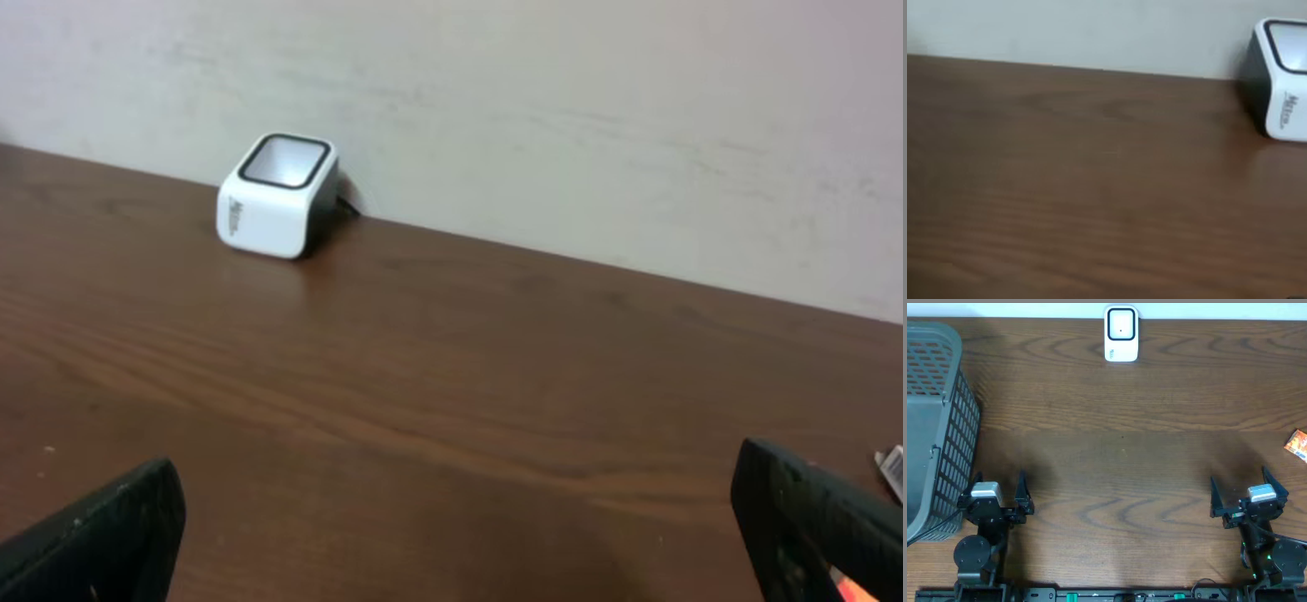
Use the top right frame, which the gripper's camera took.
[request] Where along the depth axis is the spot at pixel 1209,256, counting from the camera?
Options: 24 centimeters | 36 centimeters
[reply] 36 centimeters
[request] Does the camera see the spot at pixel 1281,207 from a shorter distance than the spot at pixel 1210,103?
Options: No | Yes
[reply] Yes
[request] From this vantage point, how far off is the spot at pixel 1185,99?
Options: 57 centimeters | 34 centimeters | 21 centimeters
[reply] 57 centimeters
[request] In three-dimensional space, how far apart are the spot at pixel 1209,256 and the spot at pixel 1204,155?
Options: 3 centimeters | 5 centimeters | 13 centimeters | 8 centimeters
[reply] 13 centimeters
